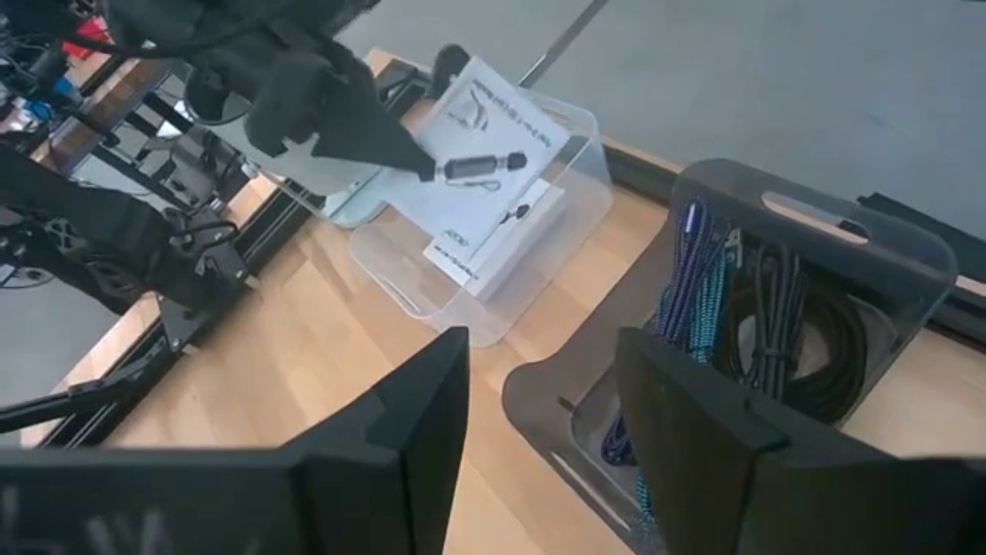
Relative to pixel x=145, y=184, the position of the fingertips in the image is lower.
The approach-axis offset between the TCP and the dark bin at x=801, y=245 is 17 centimeters.
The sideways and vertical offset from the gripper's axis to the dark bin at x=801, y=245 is 17 centimeters to the right and 3 centimeters down.
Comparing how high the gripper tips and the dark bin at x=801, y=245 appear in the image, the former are lower.
